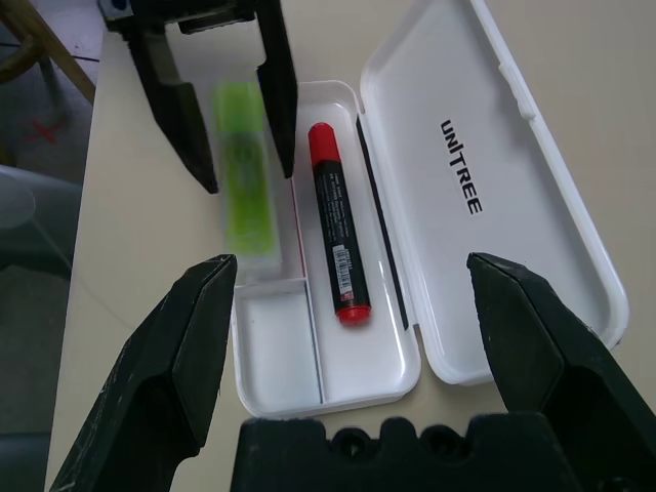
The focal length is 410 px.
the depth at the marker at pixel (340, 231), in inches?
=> approximately 8.4 inches
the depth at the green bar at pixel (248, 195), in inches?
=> approximately 7.9 inches
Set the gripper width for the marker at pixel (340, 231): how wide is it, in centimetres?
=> approximately 1.7 centimetres
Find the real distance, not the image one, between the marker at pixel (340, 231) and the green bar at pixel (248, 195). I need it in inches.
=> approximately 2.0 inches
